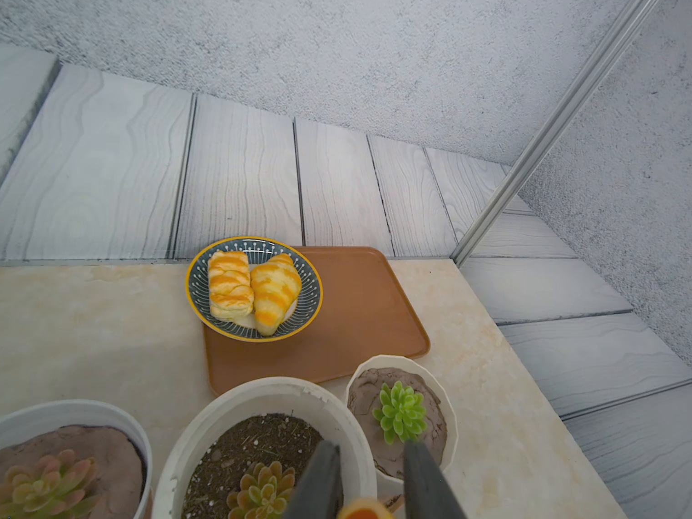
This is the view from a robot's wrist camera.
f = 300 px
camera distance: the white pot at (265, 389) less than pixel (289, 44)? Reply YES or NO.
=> YES
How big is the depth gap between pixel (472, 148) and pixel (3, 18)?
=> 30.9 centimetres
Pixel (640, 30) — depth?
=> 49.3 centimetres
